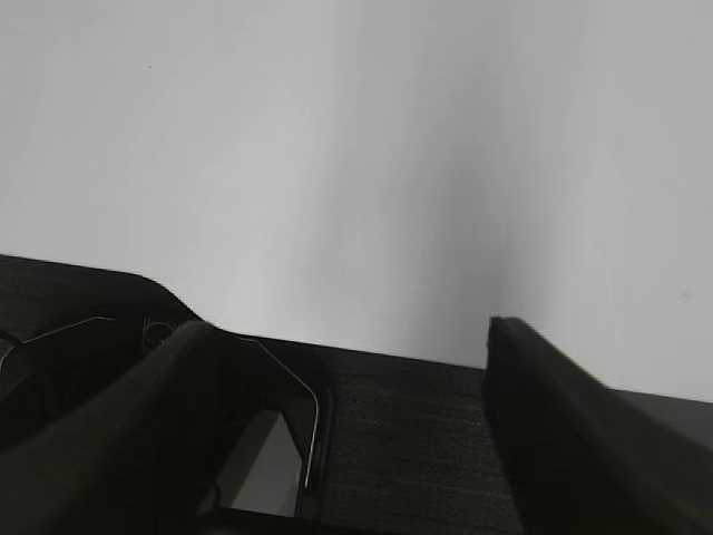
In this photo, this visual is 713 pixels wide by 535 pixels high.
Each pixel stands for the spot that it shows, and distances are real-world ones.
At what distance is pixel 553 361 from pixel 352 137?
0.747 feet

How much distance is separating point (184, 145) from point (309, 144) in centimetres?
7.0

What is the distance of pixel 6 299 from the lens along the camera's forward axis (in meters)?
0.970

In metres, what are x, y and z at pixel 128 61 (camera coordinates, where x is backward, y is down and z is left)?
(-0.308, -0.103, 0.128)

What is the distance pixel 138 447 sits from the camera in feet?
0.268

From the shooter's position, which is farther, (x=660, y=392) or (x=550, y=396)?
(x=660, y=392)

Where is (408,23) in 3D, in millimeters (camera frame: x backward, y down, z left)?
(-307, -125, -28)

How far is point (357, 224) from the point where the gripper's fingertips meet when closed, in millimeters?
188

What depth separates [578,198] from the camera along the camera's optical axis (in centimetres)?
30.4

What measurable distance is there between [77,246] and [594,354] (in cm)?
29.2

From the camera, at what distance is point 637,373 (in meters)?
0.302

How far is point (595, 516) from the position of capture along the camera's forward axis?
0.241ft

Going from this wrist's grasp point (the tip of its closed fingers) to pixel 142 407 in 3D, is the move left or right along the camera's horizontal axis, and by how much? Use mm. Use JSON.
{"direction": "left", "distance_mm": 32}

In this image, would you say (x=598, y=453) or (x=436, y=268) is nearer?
(x=598, y=453)

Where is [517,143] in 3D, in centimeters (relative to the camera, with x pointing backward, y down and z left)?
(-30.5, -5.8, -8.8)

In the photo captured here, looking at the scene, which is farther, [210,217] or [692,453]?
[210,217]

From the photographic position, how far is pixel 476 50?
0.307 meters

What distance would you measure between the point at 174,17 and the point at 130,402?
27.9 centimetres

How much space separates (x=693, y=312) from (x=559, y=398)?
0.265 meters

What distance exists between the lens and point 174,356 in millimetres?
99

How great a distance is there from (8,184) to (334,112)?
18.6cm

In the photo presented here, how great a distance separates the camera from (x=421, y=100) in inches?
12.06

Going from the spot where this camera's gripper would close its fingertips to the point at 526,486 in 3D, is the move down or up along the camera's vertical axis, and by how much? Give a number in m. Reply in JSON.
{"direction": "down", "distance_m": 0.018}

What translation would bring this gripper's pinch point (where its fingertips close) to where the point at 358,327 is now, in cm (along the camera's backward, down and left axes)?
(-18.3, 1.9, -0.1)

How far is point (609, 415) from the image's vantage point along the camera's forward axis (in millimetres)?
81
